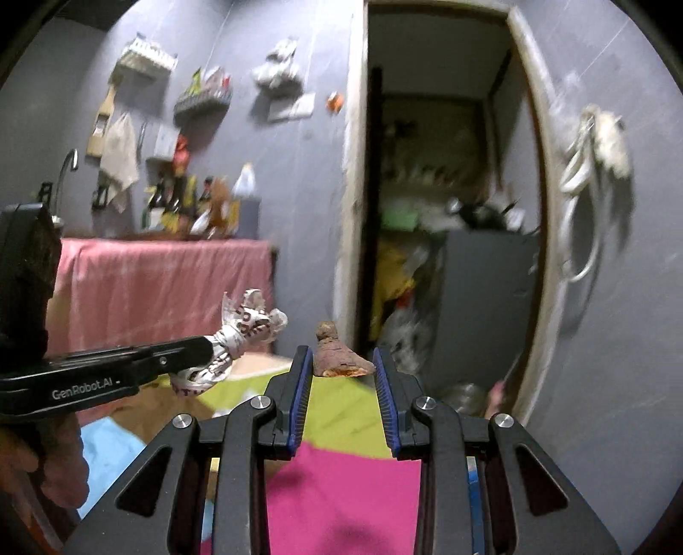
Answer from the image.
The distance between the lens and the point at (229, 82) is 80.8 centimetres.
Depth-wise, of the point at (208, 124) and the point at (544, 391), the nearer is the point at (544, 391).
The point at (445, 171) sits 180.8 centimetres from the camera.
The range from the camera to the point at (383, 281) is 171.0 centimetres.
